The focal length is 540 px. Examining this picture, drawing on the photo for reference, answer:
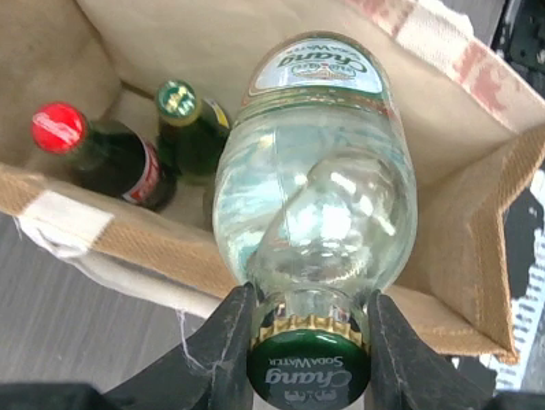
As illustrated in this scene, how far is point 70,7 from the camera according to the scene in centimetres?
39.4

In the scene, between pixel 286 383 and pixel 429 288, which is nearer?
pixel 286 383

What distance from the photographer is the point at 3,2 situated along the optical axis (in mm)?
321

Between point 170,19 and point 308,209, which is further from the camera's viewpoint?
point 170,19

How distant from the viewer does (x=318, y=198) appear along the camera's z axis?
135 mm

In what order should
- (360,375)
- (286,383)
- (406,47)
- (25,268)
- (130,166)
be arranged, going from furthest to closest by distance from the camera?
(25,268) > (130,166) > (406,47) > (286,383) > (360,375)

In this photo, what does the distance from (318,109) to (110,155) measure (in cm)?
22.0

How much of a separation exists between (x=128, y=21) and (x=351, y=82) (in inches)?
11.88

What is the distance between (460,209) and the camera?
328 millimetres

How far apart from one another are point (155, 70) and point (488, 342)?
1.147 ft

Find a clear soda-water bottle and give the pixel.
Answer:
[314,191]

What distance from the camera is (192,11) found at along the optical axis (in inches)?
15.43

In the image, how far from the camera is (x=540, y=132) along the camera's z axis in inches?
11.56

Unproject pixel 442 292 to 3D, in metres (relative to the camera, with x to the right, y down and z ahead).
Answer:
(0.107, 0.055, 0.333)

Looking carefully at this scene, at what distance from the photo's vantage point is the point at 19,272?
1.684 feet

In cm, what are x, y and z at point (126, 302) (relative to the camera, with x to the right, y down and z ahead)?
(-13.7, 9.2, 51.8)

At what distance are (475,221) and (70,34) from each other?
320 millimetres

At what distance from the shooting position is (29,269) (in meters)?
0.514
